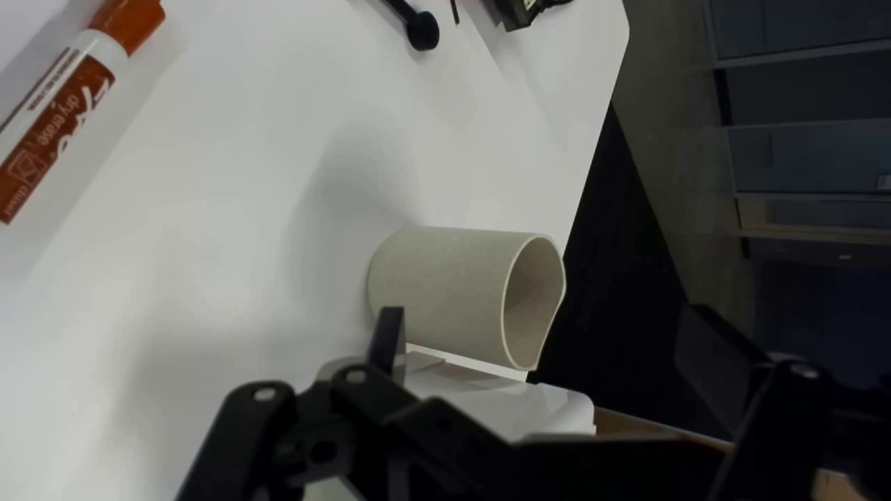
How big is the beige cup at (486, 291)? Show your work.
Actual size: about 12.1 cm
Opposite edges: (371, 263), (557, 309)
Size in the image = sqrt((557 - 371)^2 + (309 - 263)^2) = 192 px
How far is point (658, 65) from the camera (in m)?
3.092
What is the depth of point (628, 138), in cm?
278.5
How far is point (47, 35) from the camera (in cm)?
18.1
